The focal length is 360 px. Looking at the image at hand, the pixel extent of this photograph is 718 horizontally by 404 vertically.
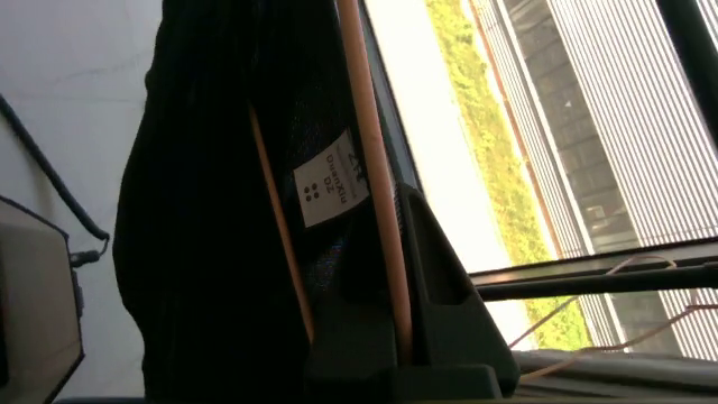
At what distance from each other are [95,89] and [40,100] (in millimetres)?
119

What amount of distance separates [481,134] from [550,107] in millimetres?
384

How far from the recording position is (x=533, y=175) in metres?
2.05

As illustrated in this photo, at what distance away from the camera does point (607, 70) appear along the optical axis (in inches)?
66.91

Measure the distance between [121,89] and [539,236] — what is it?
2004 mm

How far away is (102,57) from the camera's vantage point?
38.11 inches

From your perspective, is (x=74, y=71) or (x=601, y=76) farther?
(x=601, y=76)

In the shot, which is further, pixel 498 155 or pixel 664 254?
pixel 498 155

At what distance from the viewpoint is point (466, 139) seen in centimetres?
224.4

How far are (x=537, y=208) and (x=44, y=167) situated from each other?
209.3 cm

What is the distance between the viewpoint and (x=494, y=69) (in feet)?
6.90

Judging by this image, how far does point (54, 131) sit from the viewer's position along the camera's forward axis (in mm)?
868

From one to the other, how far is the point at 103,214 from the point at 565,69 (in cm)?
206.0

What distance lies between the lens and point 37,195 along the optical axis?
0.82 m

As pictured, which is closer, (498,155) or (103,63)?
(103,63)

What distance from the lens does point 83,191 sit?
0.86 meters

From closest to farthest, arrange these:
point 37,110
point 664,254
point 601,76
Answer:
point 664,254 < point 37,110 < point 601,76

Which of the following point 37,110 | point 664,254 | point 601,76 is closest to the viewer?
point 664,254

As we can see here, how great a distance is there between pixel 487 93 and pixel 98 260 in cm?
201.4

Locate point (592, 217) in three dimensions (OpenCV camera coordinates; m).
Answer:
(1.220, 0.081, 1.862)

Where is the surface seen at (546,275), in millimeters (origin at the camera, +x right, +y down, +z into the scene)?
(389, 151, 738)

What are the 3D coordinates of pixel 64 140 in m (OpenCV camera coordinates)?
(-0.705, -0.147, 0.873)

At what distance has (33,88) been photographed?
0.87m
